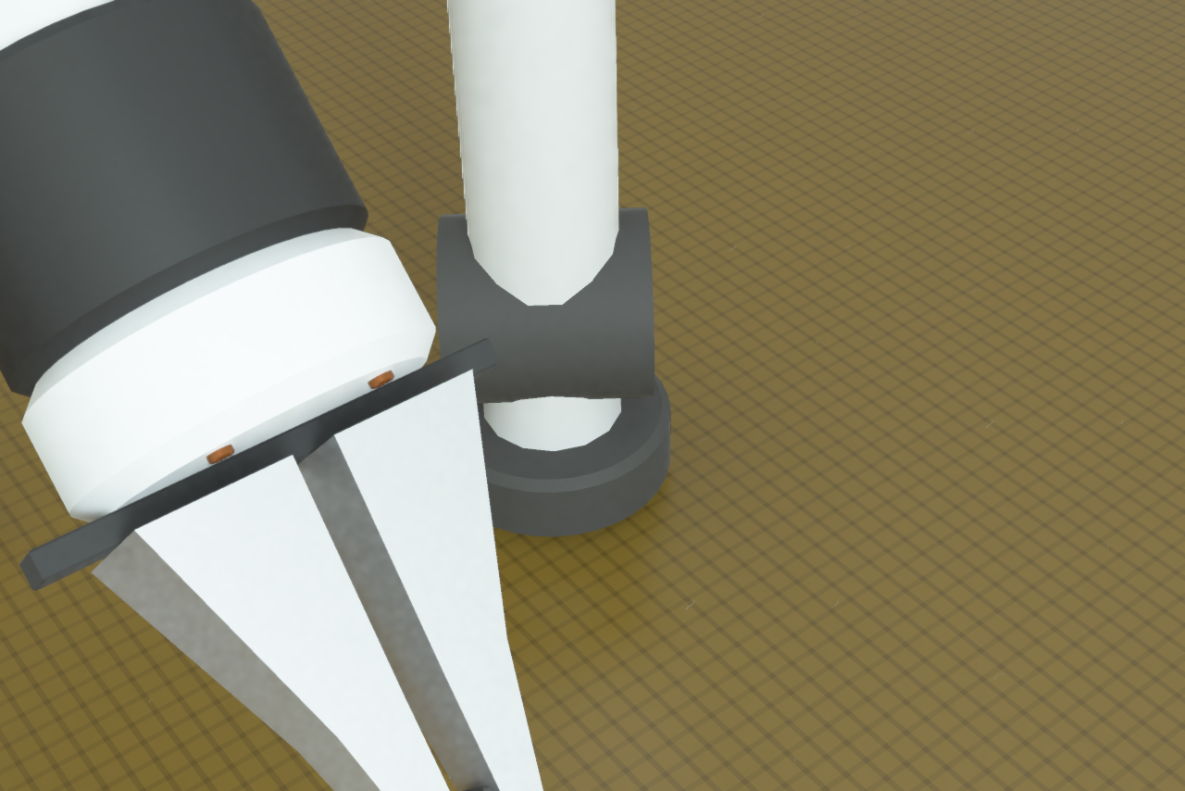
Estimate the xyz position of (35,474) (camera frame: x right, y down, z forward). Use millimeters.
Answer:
(-262, 37, 816)

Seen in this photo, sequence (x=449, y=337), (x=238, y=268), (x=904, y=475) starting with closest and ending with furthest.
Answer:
1. (x=238, y=268)
2. (x=449, y=337)
3. (x=904, y=475)

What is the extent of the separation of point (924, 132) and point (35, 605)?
0.572m

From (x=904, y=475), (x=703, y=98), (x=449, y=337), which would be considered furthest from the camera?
(x=703, y=98)

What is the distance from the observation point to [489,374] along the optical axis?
72.7 cm

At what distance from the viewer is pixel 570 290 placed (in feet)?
2.335

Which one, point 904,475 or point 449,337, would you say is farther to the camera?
point 904,475

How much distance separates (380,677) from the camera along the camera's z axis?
12.31 inches

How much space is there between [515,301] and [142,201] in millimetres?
423

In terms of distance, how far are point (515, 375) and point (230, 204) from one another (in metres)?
0.431

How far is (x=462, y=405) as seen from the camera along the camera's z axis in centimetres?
32.9

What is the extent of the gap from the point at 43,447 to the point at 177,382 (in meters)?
0.035

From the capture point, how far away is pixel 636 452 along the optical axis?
76.6 centimetres

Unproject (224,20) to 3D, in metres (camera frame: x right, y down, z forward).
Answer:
(-0.066, -0.068, 0.313)

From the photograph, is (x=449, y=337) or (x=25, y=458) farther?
(x=25, y=458)

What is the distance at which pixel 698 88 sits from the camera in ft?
3.510

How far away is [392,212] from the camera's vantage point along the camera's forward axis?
97.5 cm

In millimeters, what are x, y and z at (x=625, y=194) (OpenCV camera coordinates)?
(19, -114, 983)

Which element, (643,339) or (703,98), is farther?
(703,98)

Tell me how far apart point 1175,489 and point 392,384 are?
1.791 feet

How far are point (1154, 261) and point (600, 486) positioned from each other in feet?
1.170

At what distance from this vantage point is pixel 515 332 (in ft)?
2.349

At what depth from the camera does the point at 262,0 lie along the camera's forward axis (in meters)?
1.172
